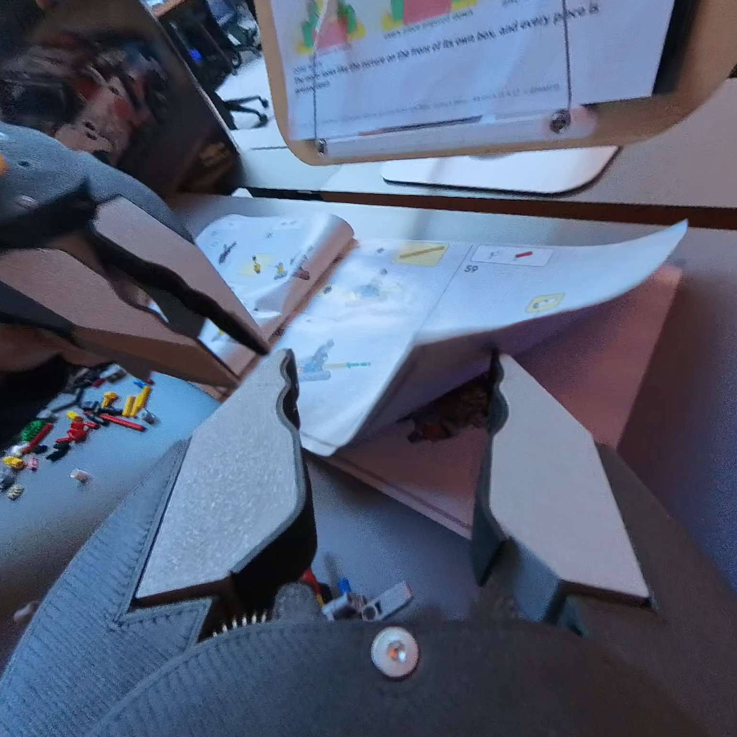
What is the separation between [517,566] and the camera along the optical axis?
63mm

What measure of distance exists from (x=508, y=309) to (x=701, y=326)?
10.1 centimetres

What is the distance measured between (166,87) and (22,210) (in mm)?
546

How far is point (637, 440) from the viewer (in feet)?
0.566

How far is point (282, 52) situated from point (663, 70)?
28.7 cm

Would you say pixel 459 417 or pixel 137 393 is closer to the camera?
pixel 459 417

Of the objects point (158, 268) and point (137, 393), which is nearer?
point (158, 268)

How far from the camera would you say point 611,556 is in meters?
0.062

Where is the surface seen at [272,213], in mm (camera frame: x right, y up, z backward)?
(-112, 185, -483)

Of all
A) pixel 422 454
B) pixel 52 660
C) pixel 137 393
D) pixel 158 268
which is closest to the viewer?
pixel 52 660

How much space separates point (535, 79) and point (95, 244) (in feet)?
0.834

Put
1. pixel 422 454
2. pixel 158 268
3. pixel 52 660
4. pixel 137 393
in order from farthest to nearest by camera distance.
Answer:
pixel 137 393 > pixel 422 454 > pixel 158 268 > pixel 52 660

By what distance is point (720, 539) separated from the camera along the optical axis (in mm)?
139

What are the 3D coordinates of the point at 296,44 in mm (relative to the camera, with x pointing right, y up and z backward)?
(-55, 260, -329)

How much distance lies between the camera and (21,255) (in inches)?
6.61

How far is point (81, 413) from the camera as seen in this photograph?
38.4 centimetres

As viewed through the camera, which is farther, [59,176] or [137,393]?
[137,393]

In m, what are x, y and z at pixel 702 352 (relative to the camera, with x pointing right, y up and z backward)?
(0.170, 0.008, -0.184)

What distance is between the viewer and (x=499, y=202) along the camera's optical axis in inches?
12.74

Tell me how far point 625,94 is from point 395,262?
0.174 meters

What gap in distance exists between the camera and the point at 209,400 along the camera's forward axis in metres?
0.321

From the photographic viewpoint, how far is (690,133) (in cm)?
28.0

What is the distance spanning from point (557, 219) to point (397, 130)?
5.42 inches
